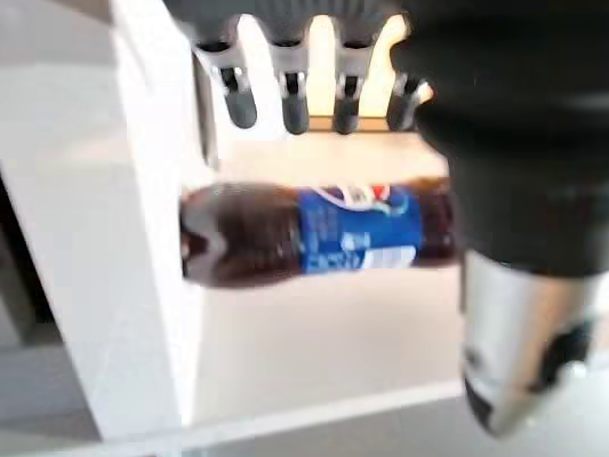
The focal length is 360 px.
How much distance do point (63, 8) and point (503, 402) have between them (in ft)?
0.395

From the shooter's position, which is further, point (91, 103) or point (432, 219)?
point (432, 219)

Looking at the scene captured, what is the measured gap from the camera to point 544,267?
2.24 inches

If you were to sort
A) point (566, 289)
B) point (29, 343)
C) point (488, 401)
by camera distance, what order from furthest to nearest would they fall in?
point (29, 343) → point (488, 401) → point (566, 289)

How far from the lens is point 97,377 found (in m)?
0.109

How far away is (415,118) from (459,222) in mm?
21

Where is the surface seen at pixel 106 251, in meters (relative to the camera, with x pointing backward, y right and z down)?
(-0.094, -0.049, 0.006)

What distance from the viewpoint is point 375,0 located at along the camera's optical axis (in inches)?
3.18

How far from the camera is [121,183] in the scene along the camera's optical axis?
0.287 ft

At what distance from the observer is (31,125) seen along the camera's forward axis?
0.262 feet

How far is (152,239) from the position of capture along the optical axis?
95mm

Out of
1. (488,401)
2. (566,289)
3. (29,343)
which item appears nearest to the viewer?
(566,289)

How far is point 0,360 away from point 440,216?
0.148 meters

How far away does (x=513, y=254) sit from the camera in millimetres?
58

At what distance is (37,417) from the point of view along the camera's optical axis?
0.119m

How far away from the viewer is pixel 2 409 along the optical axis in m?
0.116

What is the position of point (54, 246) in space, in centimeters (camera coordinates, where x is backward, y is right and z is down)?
(-9.1, -5.9, 0.4)

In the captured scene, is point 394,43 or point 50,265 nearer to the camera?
point 394,43

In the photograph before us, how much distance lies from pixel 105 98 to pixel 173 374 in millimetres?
79

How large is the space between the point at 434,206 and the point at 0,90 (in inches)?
5.05

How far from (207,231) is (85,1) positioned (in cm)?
7.1

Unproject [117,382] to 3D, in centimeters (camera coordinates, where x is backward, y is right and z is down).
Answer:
(-11.0, -5.5, 4.5)
